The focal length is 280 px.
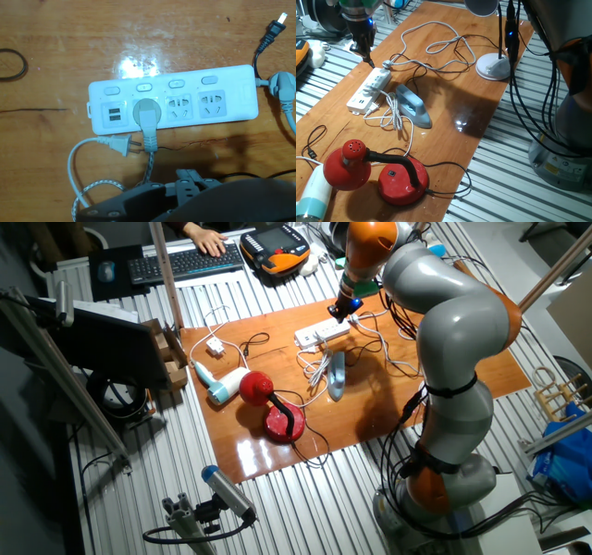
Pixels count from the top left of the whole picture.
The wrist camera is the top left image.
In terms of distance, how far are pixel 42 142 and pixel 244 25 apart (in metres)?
0.326

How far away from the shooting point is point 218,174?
39.1 centimetres

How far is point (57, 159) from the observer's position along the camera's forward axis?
390 mm

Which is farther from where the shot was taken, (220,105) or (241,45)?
(241,45)

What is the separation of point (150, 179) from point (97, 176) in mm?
75

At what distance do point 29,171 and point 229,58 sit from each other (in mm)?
321

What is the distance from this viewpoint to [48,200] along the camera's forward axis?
389 millimetres

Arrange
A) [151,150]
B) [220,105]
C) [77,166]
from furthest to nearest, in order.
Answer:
[77,166] > [220,105] > [151,150]

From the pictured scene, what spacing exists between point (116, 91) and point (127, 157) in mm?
96

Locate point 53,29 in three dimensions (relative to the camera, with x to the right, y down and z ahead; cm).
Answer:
(-13.4, -11.5, 39.1)

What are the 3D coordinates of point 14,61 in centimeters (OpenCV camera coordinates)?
(-18.9, -7.0, 39.1)

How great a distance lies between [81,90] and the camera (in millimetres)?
391

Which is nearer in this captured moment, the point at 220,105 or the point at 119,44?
the point at 220,105

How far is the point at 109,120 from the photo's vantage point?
36.1cm

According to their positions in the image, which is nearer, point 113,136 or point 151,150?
point 151,150

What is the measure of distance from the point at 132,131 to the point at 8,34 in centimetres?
22.3

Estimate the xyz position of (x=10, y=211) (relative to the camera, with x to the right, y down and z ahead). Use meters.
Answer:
(-0.193, 0.142, 0.388)

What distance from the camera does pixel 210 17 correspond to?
15.49 inches

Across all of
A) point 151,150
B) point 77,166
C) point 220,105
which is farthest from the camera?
point 77,166

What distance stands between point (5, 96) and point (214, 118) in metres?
0.291

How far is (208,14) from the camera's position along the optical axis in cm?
39.3

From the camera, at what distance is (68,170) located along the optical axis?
35.6 cm

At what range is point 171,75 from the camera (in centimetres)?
36.1
